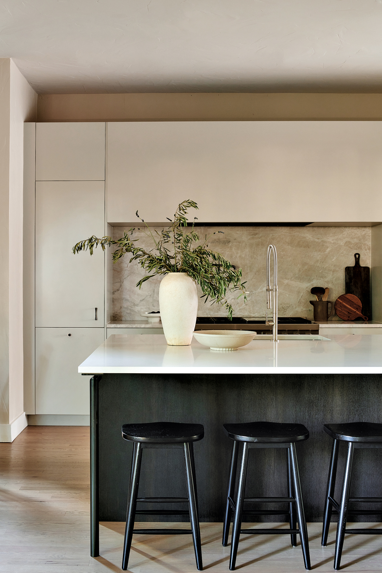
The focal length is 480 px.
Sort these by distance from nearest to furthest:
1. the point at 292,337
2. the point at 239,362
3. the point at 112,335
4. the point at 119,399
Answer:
1. the point at 239,362
2. the point at 119,399
3. the point at 112,335
4. the point at 292,337

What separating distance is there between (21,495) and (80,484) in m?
0.33

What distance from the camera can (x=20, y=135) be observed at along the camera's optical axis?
4.02 meters

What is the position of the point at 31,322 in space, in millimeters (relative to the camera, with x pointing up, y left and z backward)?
(-307, 1360, -4100)

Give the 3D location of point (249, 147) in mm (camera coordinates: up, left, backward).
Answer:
(1189, -498, -4098)

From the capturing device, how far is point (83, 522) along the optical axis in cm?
244

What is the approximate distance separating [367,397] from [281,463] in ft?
1.76

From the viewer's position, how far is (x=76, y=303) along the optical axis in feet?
13.5

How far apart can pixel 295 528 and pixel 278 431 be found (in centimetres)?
63

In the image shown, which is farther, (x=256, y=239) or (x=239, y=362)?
(x=256, y=239)

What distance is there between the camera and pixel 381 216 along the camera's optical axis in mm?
4103

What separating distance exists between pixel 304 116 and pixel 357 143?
2.11 feet

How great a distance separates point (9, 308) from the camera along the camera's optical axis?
3753mm

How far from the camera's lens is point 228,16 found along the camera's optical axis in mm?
3116

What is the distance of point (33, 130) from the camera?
13.4 feet

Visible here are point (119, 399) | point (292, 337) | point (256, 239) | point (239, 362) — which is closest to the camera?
point (239, 362)

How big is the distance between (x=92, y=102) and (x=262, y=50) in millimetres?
1711

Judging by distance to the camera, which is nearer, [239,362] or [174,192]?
[239,362]

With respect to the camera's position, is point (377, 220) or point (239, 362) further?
point (377, 220)

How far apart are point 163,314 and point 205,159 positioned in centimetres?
207

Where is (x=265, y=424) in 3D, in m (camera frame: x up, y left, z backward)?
(-0.61, -0.33, -2.12)

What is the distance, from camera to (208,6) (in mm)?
2991

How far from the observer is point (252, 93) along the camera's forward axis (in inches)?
176
